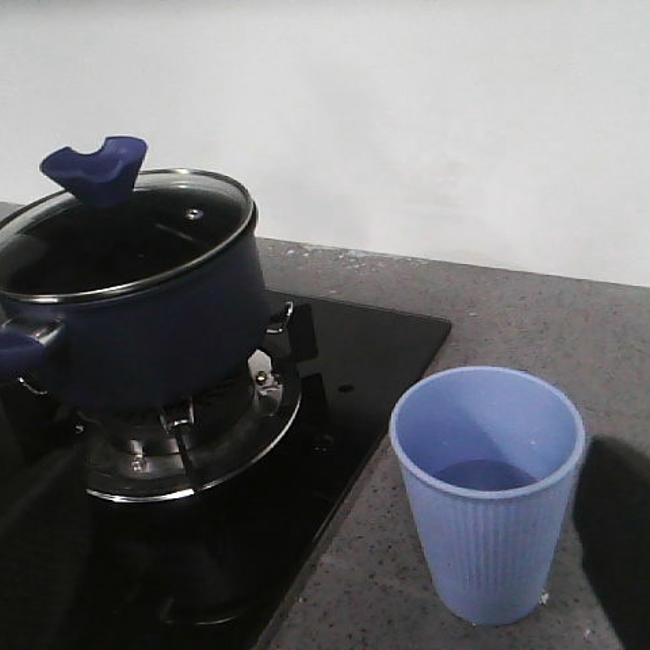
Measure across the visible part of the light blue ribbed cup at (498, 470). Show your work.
Actual size ≈ 11.7 cm
Endpoints: (468, 367), (537, 603)
Apparent size = sqrt((537 - 468)^2 + (603 - 367)^2) = 246 px
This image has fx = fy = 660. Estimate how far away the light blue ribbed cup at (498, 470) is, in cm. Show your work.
Distance = focal length * actual size / apparent size = 660 * 11.7 / 246 = 31.4 cm
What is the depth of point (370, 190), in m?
0.62
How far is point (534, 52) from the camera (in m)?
0.49
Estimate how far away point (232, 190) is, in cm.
44.6
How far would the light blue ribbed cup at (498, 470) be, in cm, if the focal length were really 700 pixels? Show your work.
Distance = focal length * actual size / apparent size = 700 * 11.7 / 246 = 33.3 cm
